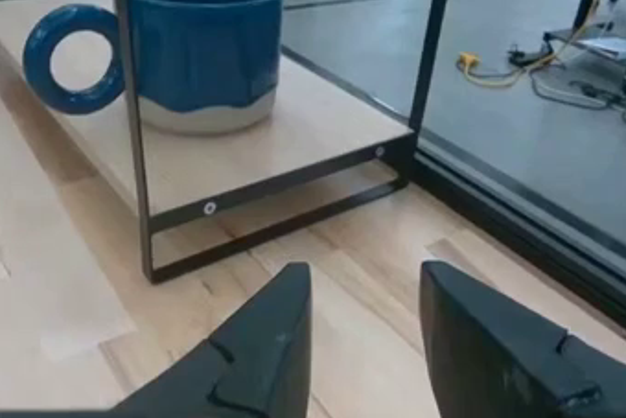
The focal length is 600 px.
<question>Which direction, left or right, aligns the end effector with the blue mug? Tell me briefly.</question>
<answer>My answer: left.</answer>
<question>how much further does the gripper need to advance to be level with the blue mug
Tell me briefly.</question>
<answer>About 275 millimetres.</answer>
